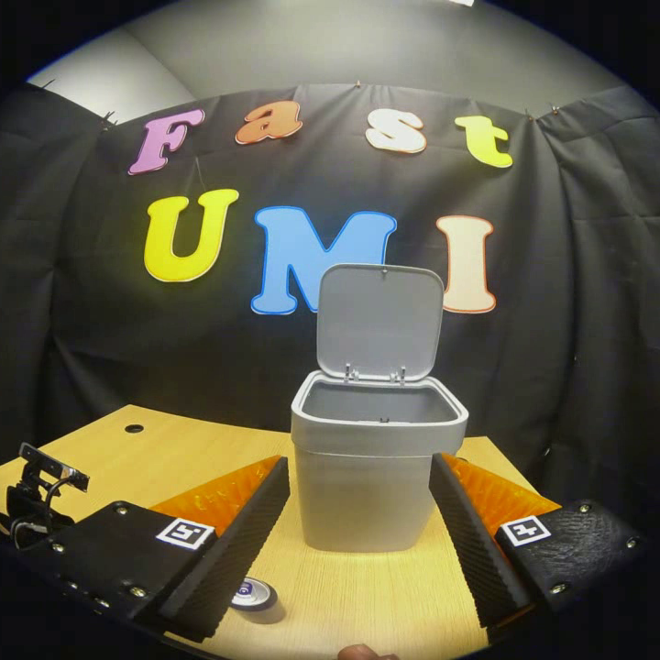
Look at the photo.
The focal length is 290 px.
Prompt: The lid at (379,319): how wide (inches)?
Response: 7.8 in

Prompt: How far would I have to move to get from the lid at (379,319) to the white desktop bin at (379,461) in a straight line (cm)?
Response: 24.7 cm

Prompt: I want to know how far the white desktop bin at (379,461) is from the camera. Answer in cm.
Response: 28.9 cm

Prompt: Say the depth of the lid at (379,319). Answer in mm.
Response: 454 mm

